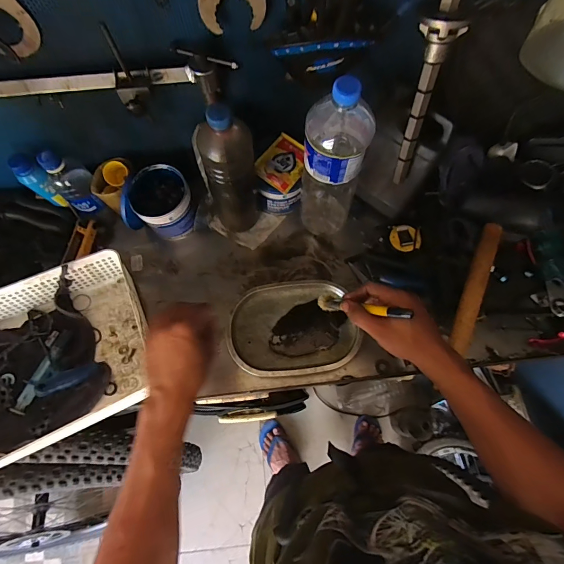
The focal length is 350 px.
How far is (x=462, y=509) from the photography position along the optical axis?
0.372 m

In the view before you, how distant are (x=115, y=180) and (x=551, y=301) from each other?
740 millimetres

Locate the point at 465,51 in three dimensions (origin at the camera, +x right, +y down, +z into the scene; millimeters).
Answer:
(249, -312, 479)

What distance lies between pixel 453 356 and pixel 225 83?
0.480 meters

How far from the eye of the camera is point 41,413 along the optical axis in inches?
21.45

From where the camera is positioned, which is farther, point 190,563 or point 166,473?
point 190,563

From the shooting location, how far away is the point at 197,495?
130.7 centimetres

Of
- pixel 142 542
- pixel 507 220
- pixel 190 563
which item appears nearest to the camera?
pixel 142 542

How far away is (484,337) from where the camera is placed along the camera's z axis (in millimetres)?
588

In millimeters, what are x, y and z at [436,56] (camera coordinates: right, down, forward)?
(185, -269, 421)

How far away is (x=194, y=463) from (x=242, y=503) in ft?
1.331

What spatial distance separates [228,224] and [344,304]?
26.8cm

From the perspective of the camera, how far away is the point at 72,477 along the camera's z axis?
0.767 m

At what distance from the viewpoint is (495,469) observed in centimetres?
39.6

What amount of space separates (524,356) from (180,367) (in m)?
0.545

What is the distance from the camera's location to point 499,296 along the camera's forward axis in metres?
0.568

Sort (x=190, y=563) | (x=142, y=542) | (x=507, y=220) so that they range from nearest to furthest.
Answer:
(x=142, y=542) < (x=507, y=220) < (x=190, y=563)

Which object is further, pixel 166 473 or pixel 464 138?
pixel 464 138

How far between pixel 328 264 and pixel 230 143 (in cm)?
28.5

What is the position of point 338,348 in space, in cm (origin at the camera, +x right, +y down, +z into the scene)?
(9.3, 11.0, 58.5)

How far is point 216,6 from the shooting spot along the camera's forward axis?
0.407 meters

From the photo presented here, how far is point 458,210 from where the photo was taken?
57.4cm

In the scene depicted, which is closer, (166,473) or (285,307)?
(166,473)
